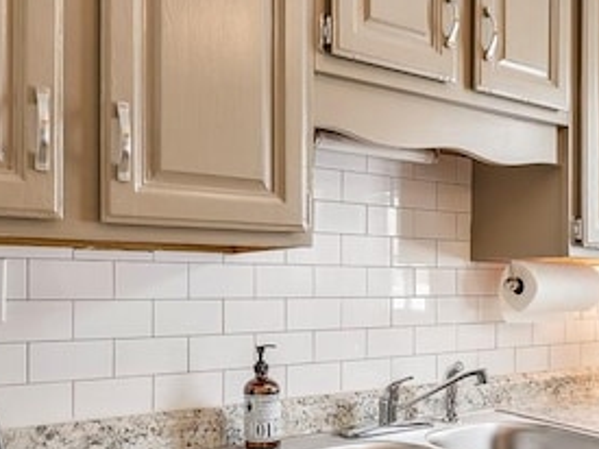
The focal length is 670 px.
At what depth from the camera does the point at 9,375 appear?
1.27m

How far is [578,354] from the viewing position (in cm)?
223

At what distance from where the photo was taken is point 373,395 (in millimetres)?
1730

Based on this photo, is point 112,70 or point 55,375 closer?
point 112,70

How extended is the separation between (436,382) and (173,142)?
1.15m

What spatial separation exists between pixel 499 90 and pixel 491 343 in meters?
0.82

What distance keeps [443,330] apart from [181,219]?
1067 mm

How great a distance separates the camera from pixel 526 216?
1.83 metres

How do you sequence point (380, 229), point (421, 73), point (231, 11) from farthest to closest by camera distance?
point (380, 229), point (421, 73), point (231, 11)

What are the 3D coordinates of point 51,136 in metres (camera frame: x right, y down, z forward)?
(-0.37, -0.13, 0.98)

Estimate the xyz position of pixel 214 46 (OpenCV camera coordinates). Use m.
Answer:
(-0.15, -0.30, 1.14)

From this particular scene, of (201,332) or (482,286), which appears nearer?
(201,332)

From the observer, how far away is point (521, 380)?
204 centimetres

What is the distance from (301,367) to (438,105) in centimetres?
70

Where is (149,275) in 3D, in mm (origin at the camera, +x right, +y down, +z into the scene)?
(-331, 114, 1450)

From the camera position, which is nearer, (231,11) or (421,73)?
(231,11)

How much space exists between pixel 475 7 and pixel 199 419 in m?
1.12

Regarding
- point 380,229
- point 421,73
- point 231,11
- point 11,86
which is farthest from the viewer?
point 380,229

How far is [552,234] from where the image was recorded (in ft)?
5.74

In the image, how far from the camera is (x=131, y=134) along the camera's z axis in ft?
3.43

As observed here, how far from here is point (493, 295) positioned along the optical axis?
2.03 m

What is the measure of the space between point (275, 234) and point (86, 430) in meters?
0.57

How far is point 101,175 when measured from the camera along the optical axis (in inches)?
40.4
